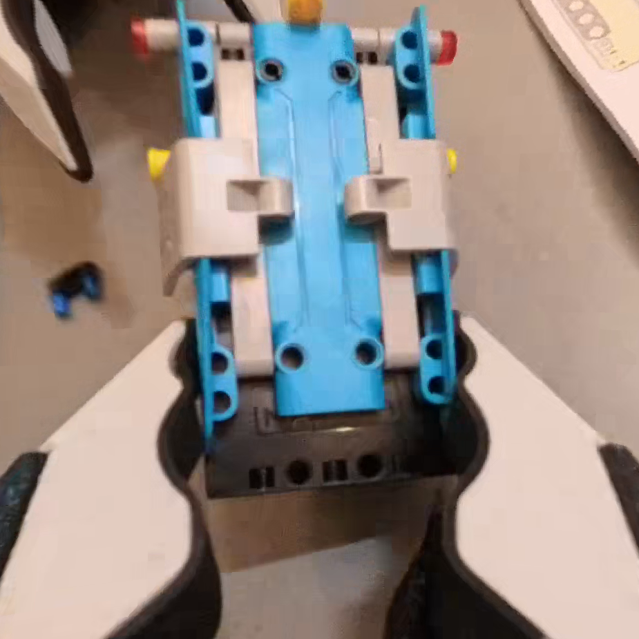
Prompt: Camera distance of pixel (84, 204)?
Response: Depth: 260 millimeters.

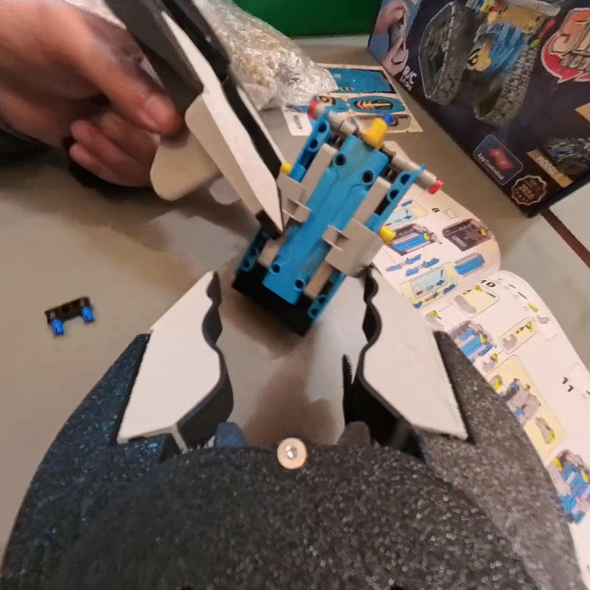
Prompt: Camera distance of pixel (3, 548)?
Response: Depth: 115 millimeters.

